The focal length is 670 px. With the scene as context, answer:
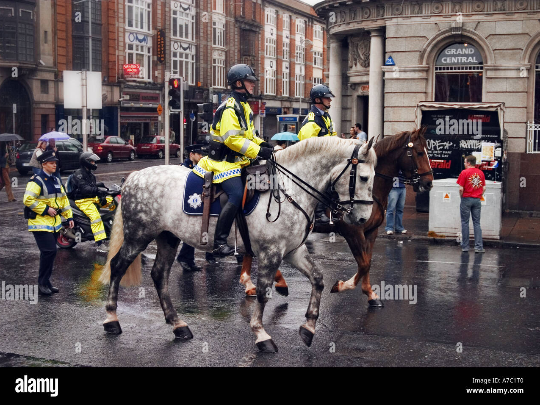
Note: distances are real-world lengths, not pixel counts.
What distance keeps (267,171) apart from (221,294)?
2.92m

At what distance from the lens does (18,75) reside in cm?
3983

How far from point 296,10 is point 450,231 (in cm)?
6058

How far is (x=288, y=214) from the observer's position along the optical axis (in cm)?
711

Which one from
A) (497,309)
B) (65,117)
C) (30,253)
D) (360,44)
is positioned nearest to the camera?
(497,309)

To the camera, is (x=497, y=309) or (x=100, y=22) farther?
(x=100, y=22)

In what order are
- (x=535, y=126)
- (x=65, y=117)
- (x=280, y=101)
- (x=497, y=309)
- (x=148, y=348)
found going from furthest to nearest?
1. (x=280, y=101)
2. (x=65, y=117)
3. (x=535, y=126)
4. (x=497, y=309)
5. (x=148, y=348)

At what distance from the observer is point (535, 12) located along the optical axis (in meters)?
19.1

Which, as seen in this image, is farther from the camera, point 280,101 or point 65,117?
point 280,101

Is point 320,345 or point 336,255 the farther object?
point 336,255

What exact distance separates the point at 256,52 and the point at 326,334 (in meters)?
60.4

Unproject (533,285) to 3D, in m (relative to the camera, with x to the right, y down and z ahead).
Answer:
(4.06, 1.28, 10.28)

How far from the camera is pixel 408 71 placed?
20879 mm

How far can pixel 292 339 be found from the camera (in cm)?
743

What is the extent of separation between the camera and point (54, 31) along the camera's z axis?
142 feet

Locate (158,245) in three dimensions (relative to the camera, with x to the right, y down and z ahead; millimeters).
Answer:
(-1336, 508, 7967)

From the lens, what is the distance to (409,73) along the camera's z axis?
2088cm

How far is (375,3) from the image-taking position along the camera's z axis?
21472mm

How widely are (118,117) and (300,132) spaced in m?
40.9

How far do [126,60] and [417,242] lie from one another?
39.2 m

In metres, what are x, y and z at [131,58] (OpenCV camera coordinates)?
(-10.45, -10.82, 50.18)

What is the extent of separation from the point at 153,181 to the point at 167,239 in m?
0.72

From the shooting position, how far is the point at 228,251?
7261 millimetres
